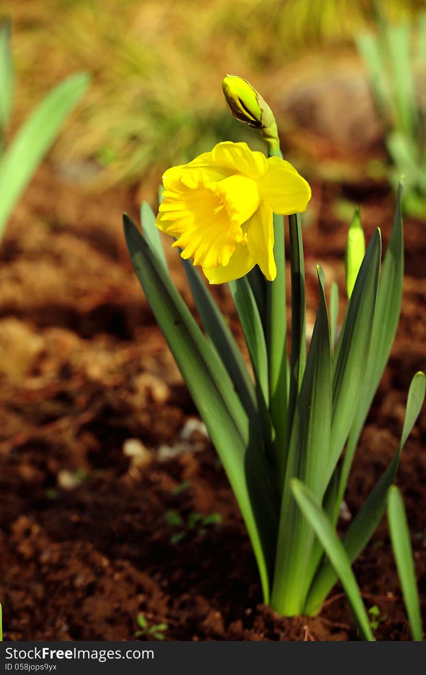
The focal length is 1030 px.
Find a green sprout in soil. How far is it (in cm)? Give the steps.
Location: (190, 523)
Edges: (169, 526), (221, 520)
Apparent size = sqrt((221 - 169)^2 + (526 - 520)^2) = 52 px
True size: about 3.9 cm
Depth = focal length * true size / apparent size = 1030 * 3.9 / 52 = 77.2 cm
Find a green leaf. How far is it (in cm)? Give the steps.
Location: (213, 404)
Edges: (127, 217), (267, 601)
Apparent size = sqrt((267 - 127)^2 + (601 - 217)^2) = 409 px
True size: about 24.4 cm
Depth = focal length * true size / apparent size = 1030 * 24.4 / 409 = 61.4 cm
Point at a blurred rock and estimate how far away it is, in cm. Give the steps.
Location: (336, 113)
Edges: (287, 91), (382, 134)
Apparent size = sqrt((382 - 287)^2 + (134 - 91)^2) = 104 px
True size: about 19.3 cm
Depth = focal length * true size / apparent size = 1030 * 19.3 / 104 = 191.1 cm
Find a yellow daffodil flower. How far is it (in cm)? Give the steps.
Location: (230, 209)
Edges: (173, 243), (295, 170)
Apparent size = sqrt((295 - 173)^2 + (243 - 170)^2) = 142 px
True size: about 7.4 cm
Depth = focal length * true size / apparent size = 1030 * 7.4 / 142 = 53.7 cm
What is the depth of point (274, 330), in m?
0.611
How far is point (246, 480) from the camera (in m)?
0.637
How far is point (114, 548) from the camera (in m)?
0.769
